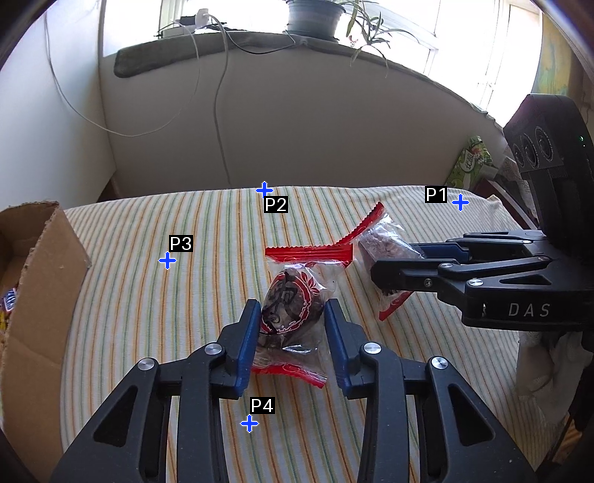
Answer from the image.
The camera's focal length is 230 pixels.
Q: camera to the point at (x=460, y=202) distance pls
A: around 11.1in
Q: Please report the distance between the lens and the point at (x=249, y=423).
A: around 3.7in
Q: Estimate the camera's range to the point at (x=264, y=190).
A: around 8.9in
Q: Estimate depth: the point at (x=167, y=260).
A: around 6.1in
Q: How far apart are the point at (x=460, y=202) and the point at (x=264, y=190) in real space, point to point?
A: around 11.6in
